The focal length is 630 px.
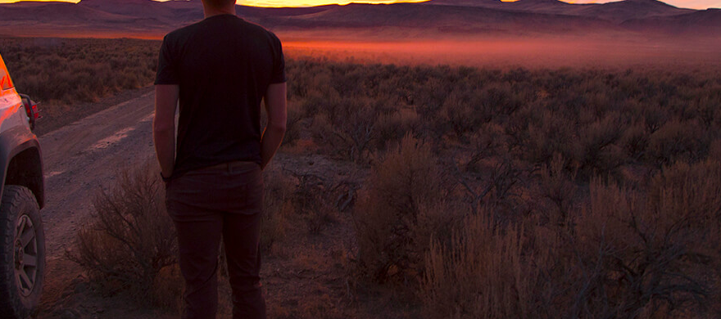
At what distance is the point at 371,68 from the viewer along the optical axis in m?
28.3

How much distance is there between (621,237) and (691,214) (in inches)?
60.7

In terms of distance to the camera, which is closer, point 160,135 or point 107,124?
point 160,135

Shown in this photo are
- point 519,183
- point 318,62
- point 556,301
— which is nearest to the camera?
point 556,301

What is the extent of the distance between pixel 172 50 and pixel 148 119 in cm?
1187

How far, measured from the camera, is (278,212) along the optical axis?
20.7ft

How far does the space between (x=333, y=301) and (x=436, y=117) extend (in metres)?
8.46

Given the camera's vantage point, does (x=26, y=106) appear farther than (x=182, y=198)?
Yes

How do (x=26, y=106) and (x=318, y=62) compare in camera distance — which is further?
(x=318, y=62)

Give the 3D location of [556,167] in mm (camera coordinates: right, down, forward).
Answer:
(2248, 88, 7266)

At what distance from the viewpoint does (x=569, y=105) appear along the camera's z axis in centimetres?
1463

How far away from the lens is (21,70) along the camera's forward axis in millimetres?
21604

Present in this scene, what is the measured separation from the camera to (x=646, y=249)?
3.90 m

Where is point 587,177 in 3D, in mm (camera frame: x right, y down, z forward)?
(3191, 257, 8915)

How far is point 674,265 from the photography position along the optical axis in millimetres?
4318

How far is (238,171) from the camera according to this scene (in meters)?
2.74

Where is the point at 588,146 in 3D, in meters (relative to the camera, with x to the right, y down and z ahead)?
(3.31, -0.19, 9.21)

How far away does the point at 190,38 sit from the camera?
8.44 ft

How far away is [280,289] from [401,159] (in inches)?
60.1

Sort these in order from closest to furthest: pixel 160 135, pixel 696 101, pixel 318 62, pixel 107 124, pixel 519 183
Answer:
pixel 160 135 < pixel 519 183 < pixel 107 124 < pixel 696 101 < pixel 318 62

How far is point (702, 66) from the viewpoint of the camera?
4504 cm

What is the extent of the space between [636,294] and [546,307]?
924 mm

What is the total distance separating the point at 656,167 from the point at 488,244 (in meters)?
6.45
